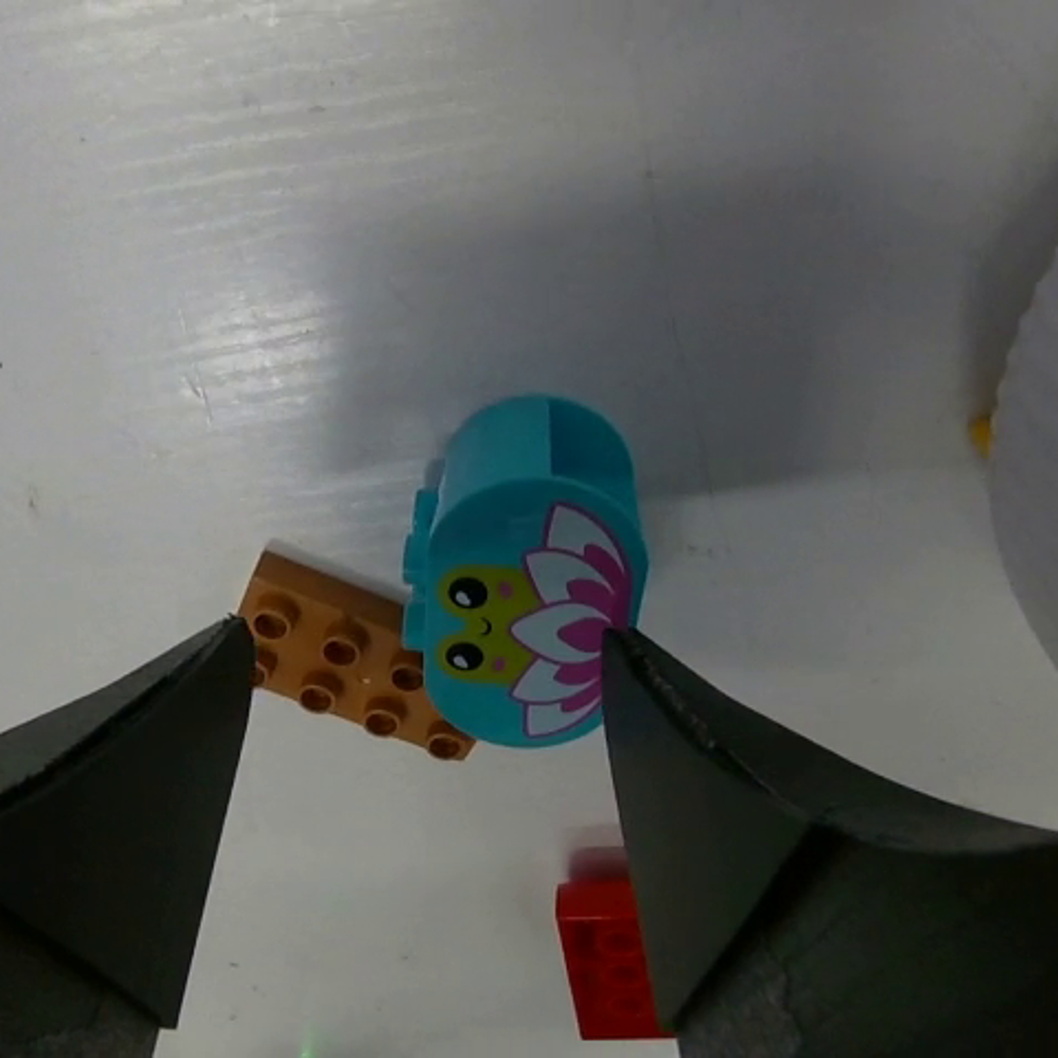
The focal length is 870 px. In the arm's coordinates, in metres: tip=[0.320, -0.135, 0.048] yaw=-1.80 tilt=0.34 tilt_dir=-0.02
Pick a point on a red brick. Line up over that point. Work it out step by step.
Red brick: at (605, 959)
Going straight down, the gripper lands at: (428, 610)
Offset right in the image ≈ 0.044 m
Offset up in the image ≈ -0.128 m
Image right, in the arm's axes = (cos(yaw), sin(yaw)) = (cos(-1.80), sin(-1.80)) = (-0.227, -0.974)
Image up, in the arm's axes = (-sin(yaw), cos(yaw)) = (0.974, -0.227)
Move = offset right · image right + offset up · image up = 0.044 · (-0.227, -0.974) + (-0.128) · (0.974, -0.227) = (-0.135, -0.014) m
Target = tip + move = (0.320, -0.135) + (-0.135, -0.014) = (0.185, -0.149) m
Length of the move = √((-0.135)² + (-0.014)²) = 0.136 m
Lined up before the move (within 0.02 m)? 0.136 ≥ 0.02, so no
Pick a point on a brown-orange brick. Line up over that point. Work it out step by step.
Brown-orange brick: at (347, 668)
Going straight down, the gripper lands at: (428, 610)
Offset right in the image ≈ -0.022 m
Offset up in the image ≈ -0.036 m
Image right, in the arm's axes = (cos(yaw), sin(yaw)) = (cos(-1.80), sin(-1.80)) = (-0.227, -0.974)
Image up, in the arm's axes = (-sin(yaw), cos(yaw)) = (0.974, -0.227)
Move = offset right · image right + offset up · image up = -0.022 · (-0.227, -0.974) + (-0.036) · (0.974, -0.227) = (-0.030, 0.030) m
Target = tip + move = (0.320, -0.135) + (-0.030, 0.030) = (0.290, -0.105) m
Length of the move = √((-0.030)² + 0.030²) = 0.042 m
Lined up before the move (within 0.02 m)? 0.042 ≥ 0.02, so no
